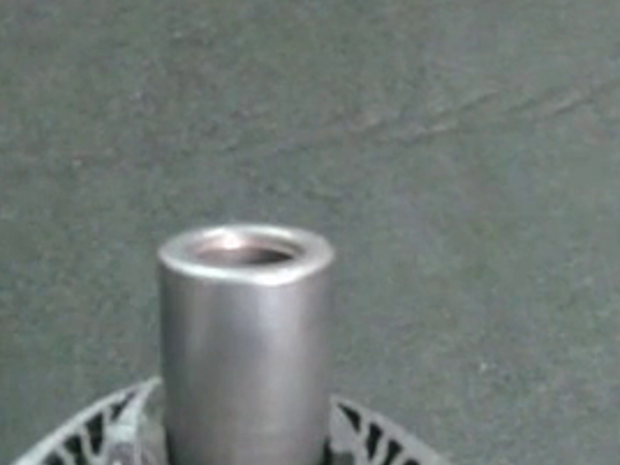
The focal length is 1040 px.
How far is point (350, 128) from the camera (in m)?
0.315
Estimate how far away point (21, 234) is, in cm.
29.3
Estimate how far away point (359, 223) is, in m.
0.300
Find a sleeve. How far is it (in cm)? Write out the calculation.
Location: (248, 385)
Opposite edges: (165, 400), (327, 400)
Span in pixels = 327 - 165 = 162 px
Physical span: about 1.9 cm
Distance = focal length * physical span / span in pixels = 1040 * 1.9 / 162 = 12.2 cm
